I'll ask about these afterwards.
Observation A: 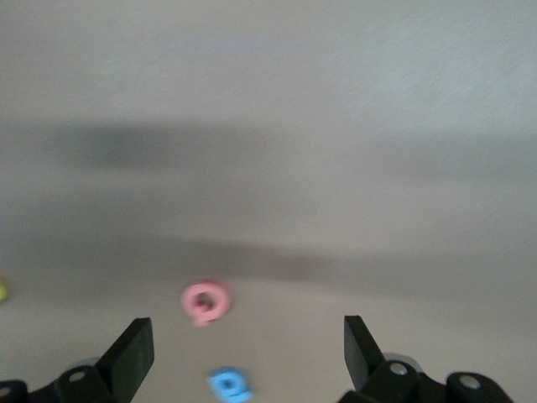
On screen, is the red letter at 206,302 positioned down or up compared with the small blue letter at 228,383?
up
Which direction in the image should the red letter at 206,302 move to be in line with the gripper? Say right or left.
right
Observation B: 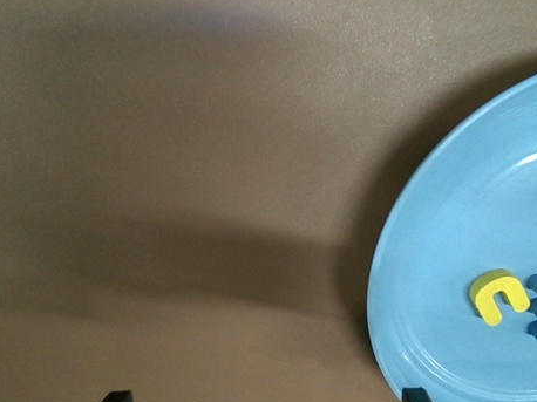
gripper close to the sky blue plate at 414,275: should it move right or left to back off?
left
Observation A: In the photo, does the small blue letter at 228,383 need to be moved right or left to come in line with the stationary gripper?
right
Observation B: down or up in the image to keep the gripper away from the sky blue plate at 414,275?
down
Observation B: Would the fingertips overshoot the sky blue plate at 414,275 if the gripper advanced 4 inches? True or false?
true
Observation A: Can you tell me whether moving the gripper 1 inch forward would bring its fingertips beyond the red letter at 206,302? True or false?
false
